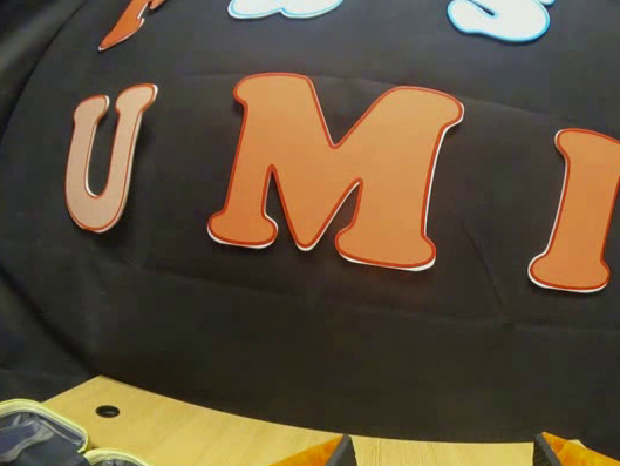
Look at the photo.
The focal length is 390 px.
camera to the point at (474, 48) distance pls
I need it in centimeters. 50.9
Please tell me the depth of the point at (564, 387) as seen from the camera. I need it in centimeters. 51.0
Roughly how far is the point at (564, 387) from the point at (237, 188) in the actual scene? I need it in centimeters. 66.4
Let me know the depth of the point at (115, 410). I need it in centimeters. 60.4
What is the distance between the camera and the point at (270, 69)? I need it in centimeters. 56.7
depth from camera for the point at (237, 188)
I need it in centimeters. 58.2
Now find how far the point at (189, 343) is from the point at (222, 42). I need it in centimeters. 57.7
Measure the point at (270, 69) to the point at (115, 410), straight line. I need it in centimeters. 71.3
